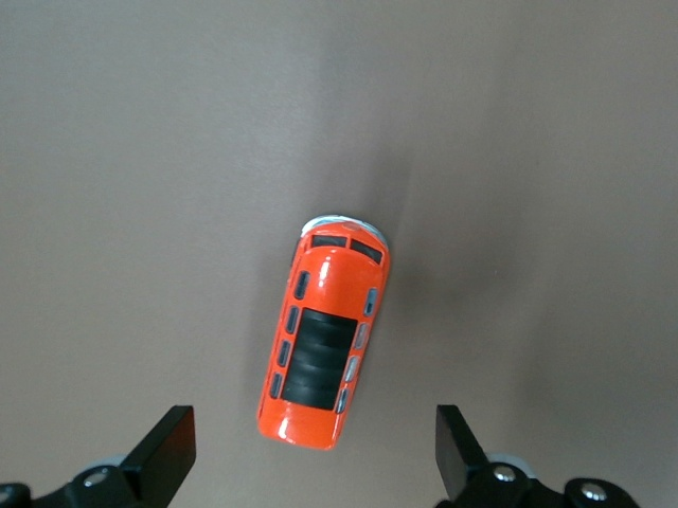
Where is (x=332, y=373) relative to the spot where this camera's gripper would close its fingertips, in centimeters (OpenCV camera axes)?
(0.5, -0.4, 4.3)

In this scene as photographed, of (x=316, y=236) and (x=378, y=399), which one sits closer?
(x=316, y=236)

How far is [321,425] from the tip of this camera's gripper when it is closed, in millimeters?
56

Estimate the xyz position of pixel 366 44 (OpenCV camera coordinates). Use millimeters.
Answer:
(13, -120, 229)

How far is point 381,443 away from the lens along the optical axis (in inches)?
10.78

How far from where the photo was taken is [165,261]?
0.821 ft

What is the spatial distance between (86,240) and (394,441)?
0.768ft

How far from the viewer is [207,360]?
0.262 m

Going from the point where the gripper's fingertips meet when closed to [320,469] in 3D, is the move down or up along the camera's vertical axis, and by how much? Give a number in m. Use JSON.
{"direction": "down", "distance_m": 0.081}

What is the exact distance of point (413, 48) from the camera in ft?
0.753

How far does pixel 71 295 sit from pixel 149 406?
0.087 meters

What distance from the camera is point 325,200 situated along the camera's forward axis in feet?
0.802

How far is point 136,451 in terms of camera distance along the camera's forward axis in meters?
0.118

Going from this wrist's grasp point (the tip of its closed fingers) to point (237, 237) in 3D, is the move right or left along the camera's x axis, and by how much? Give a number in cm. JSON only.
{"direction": "left", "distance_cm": 5.3}

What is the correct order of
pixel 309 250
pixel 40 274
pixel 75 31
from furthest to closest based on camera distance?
1. pixel 40 274
2. pixel 75 31
3. pixel 309 250

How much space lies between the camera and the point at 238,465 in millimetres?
276

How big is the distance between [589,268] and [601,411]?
0.325 feet

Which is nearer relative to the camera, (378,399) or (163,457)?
(163,457)

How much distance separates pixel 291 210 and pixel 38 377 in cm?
19.8

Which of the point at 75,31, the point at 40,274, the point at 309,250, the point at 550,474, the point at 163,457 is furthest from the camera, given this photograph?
the point at 550,474

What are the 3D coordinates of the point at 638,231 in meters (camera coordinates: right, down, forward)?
(0.181, -0.017, 0.249)

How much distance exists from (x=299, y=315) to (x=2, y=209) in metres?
0.195

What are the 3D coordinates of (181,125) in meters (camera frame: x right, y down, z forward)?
(-0.093, -0.077, 0.236)

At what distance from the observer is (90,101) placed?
0.233 meters

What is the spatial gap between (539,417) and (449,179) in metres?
0.169

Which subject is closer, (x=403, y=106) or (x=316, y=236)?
(x=316, y=236)

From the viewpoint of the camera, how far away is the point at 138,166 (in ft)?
0.787
